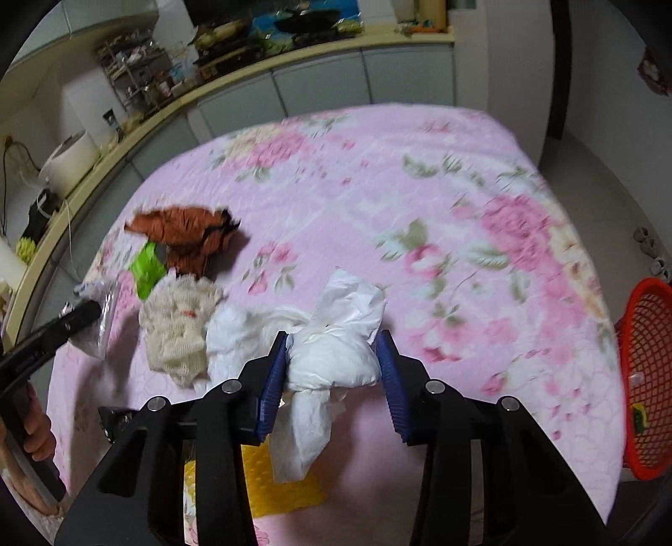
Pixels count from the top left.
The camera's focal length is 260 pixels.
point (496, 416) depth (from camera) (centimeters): 6
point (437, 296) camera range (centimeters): 15
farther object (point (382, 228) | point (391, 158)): point (391, 158)
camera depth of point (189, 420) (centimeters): 6
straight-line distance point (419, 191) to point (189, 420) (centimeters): 22
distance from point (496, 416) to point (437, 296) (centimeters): 10
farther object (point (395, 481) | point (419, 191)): point (419, 191)
